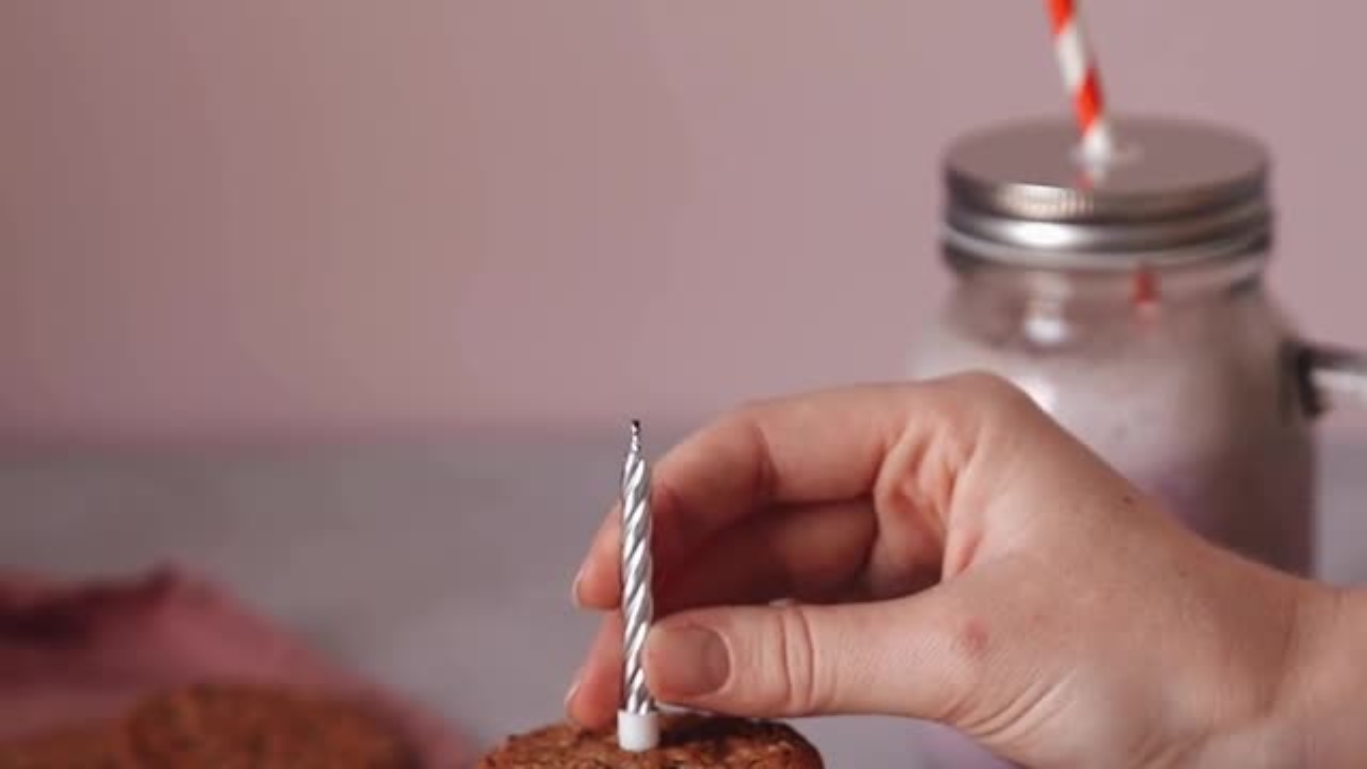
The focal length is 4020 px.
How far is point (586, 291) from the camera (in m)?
1.170
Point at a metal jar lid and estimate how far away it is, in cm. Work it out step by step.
Pixel: (1111, 201)
Opposite edges: (949, 197), (1265, 193)
Apparent span = sqrt((1265 - 949)**2 + (197 - 193)**2) = 316 px
True span ~ 7.1 cm
Distance from the camera = focal length * true span / apparent span = 4020 * 7.1 / 316 = 90.3 cm
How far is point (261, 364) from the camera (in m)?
1.184
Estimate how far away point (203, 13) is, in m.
1.142
